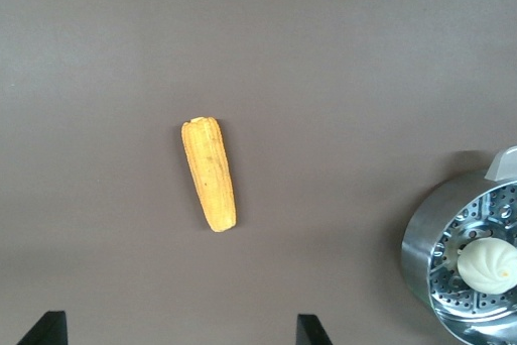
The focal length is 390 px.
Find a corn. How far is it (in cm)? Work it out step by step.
Location: (210, 173)
Opposite edges: (197, 117), (223, 231)
Size in pixels = √((223 − 197)² + (231 − 117)²) = 117 px
Physical size ≈ 15.9 cm
Distance = focal length × physical size / size in pixels = 390 × 15.9 / 117 = 53.0 cm
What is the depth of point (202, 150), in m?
0.504
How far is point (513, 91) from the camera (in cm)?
52.3
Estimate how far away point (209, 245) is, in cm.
57.6
